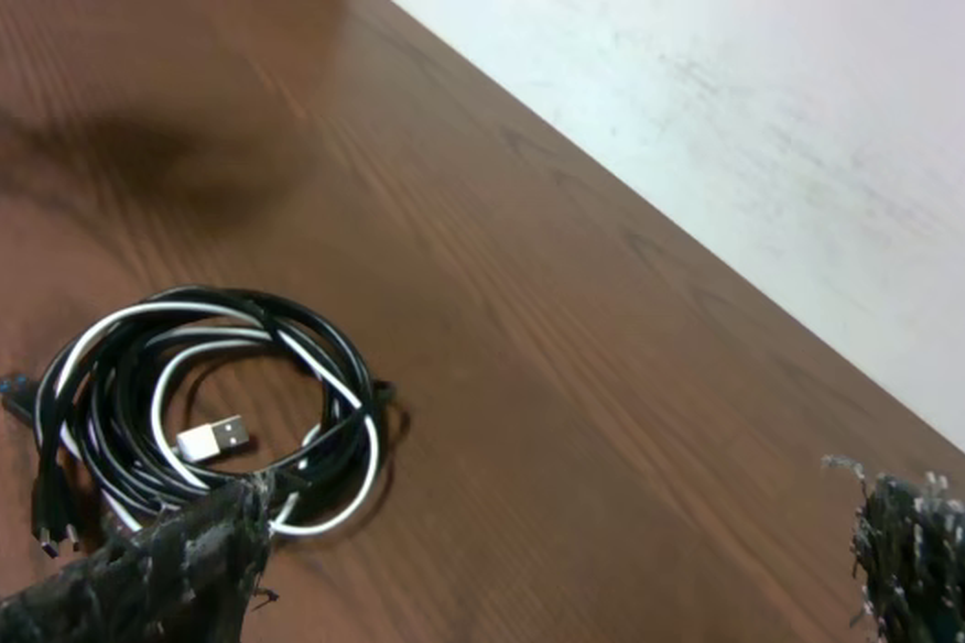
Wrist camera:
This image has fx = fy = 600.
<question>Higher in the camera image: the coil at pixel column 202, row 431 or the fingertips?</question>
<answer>the coil at pixel column 202, row 431</answer>
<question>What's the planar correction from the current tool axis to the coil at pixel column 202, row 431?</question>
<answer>left 15.5cm, down 7.9cm</answer>
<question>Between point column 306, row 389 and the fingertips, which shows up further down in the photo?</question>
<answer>the fingertips</answer>
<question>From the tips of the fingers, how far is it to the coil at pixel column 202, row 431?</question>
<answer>22.6cm</answer>
